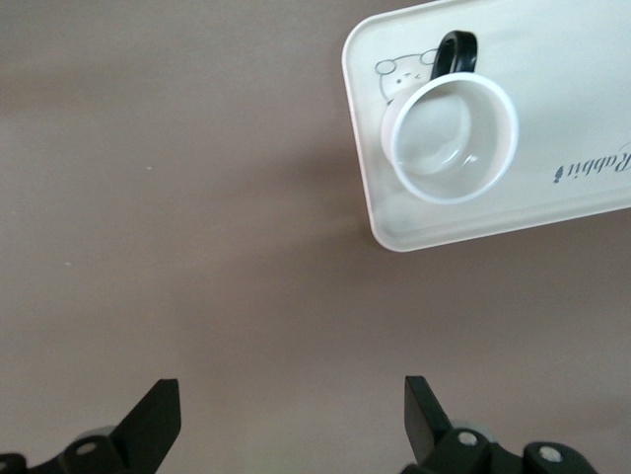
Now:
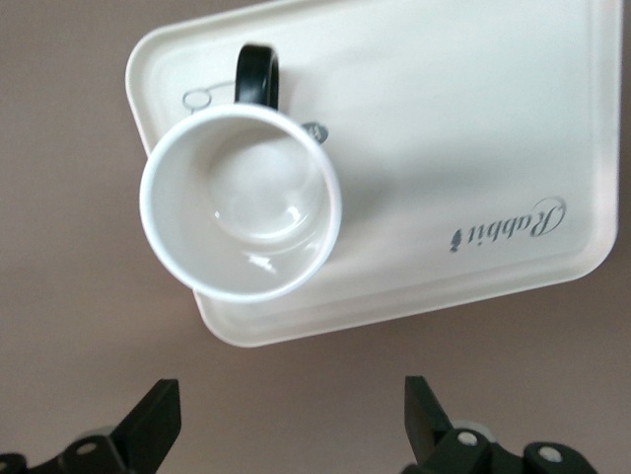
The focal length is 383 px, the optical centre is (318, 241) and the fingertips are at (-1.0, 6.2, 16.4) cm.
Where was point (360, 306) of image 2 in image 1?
[482, 223]
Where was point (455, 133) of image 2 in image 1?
[568, 92]
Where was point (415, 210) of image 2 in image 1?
[532, 151]
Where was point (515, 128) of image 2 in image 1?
[614, 88]
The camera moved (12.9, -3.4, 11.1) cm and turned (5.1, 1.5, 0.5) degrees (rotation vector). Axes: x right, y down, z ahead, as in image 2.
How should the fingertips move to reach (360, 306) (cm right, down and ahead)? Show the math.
Match in image 1: (482, 223)
Lens distortion: small
Without the rotation = (482, 223) rotated by (-5.1, -1.5, -0.5) degrees = (470, 256)
Disparity in x = 470 - 360 = 110 px
Pixels from centre = 470 - 318 = 152 px
Depth = (focal length * move right - pixels from centre * move ahead) / disparity = (383 * 12.9 - 152 * 11.1) / 110 = (4940.7 - 1687.2) / 110 = 3253.5 / 110 = 29.6 cm
Right of the camera = (x - centre x) * depth / focal length = (360 - 318) * 29.6 / 383 = 3.2 cm
Down from the camera = (y - centre y) * depth / focal length = (306 - 241) * 29.6 / 383 = 5.0 cm
From the fingertips = (right, down, depth) - fingertips = (3.2, 5.0, 29.6) - (-1.0, 6.2, 16.4) = (4.2, -1.2, 13.2) cm
Between the fingers? no
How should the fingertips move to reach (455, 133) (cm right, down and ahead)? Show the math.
Match in image 1: (568, 92)
Lens distortion: small
Without the rotation = (568, 92) rotated by (-5.1, -1.5, -0.5) degrees = (546, 130)
Disparity in x = 546 - 455 = 91 px
Pixels from centre = 546 - 318 = 228 px
Depth = (focal length * move right - pixels from centre * move ahead) / disparity = (383 * 12.9 - 228 * 11.1) / 91 = (4940.7 - 2530.8) / 91 = 2409.9 / 91 = 26.5 cm
Right of the camera = (x - centre x) * depth / focal length = (455 - 318) * 26.5 / 383 = 9.5 cm
Down from the camera = (y - centre y) * depth / focal length = (133 - 241) * 26.5 / 383 = -7.5 cm
From the fingertips = (right, down, depth) - fingertips = (9.5, -7.5, 26.5) - (-1.0, 6.2, 16.4) = (10.5, -13.7, 10.1) cm
Between the fingers? no
